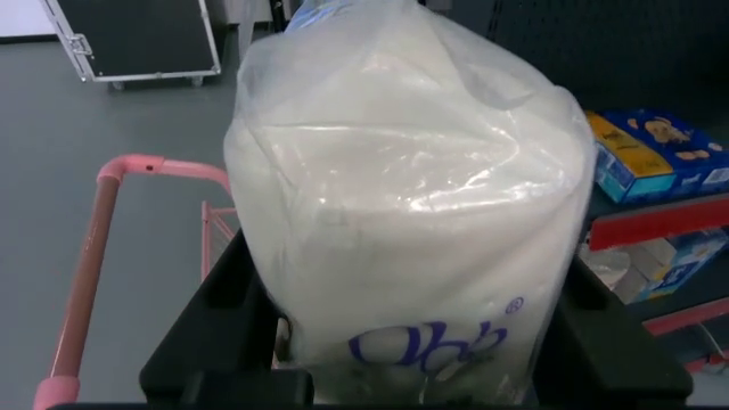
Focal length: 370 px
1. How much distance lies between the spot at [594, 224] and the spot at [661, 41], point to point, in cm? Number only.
44.1
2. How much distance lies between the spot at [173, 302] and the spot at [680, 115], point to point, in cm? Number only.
154.7
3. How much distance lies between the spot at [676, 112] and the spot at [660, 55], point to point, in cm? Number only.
10.7
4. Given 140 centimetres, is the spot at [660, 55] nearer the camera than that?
Yes.
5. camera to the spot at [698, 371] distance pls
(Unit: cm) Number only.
110.7
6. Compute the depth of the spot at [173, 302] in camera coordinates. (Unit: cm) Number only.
138.8
